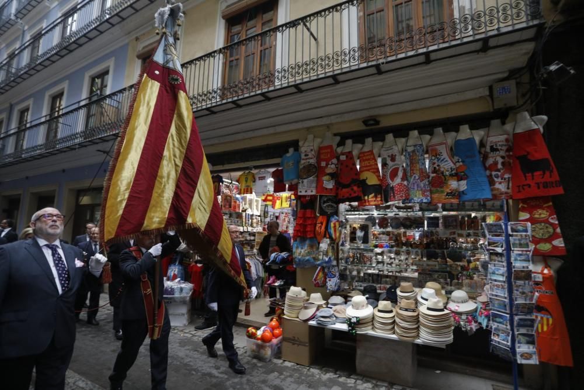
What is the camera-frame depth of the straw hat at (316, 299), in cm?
509.4
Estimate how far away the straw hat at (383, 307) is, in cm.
432.8
